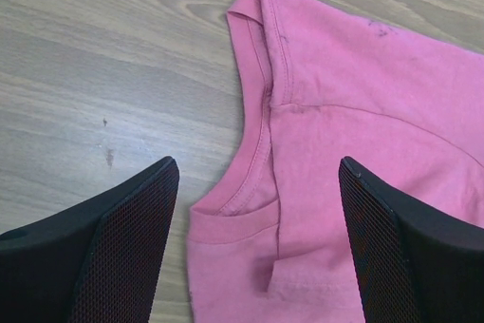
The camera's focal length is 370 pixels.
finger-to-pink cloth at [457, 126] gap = 10.4 inches
